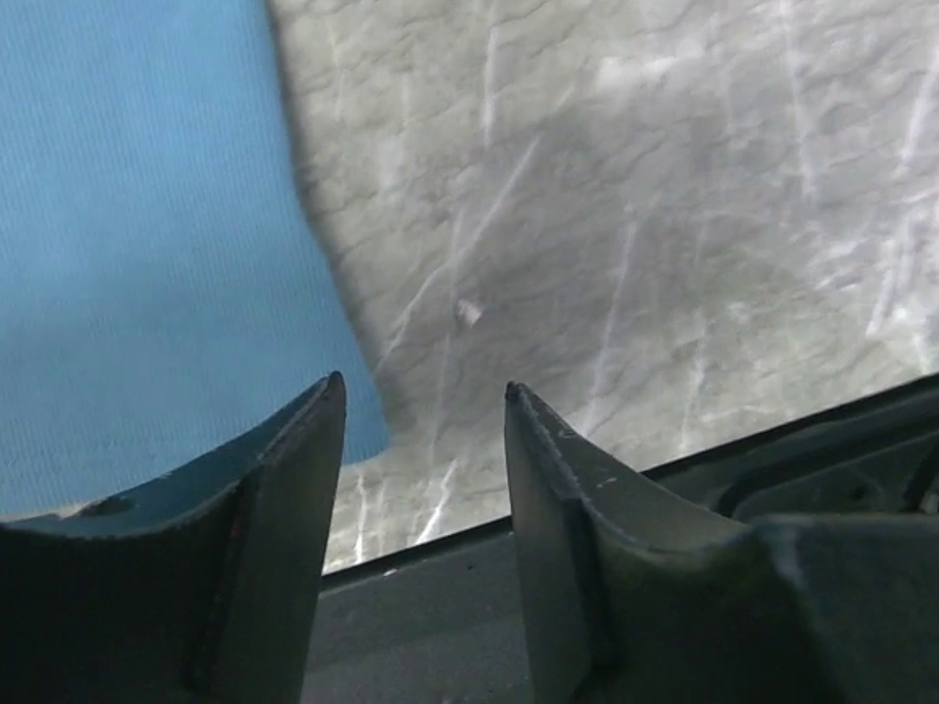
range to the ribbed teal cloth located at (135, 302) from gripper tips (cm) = 9
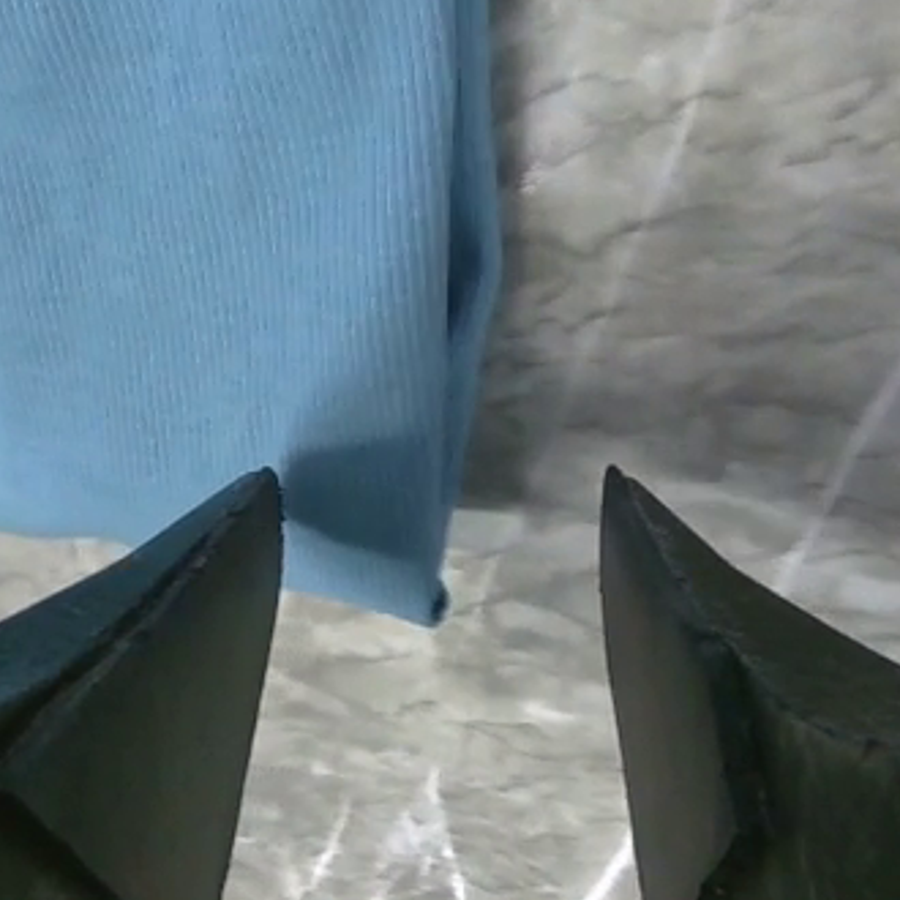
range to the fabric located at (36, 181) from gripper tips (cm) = 8
